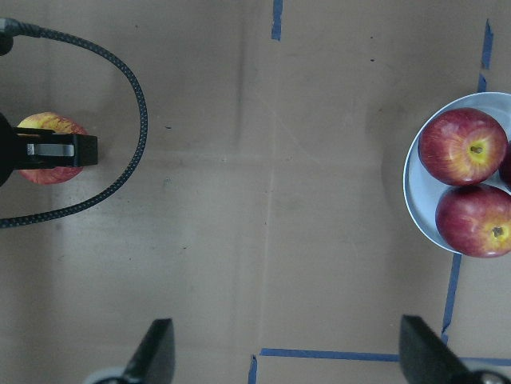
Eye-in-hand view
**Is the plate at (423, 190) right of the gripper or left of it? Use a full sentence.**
Measured against the claw, the plate lies right.

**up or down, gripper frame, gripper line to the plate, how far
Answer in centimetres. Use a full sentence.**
The up/down move of the end effector in its own frame that lines it up with the plate is 3.4 centimetres up.

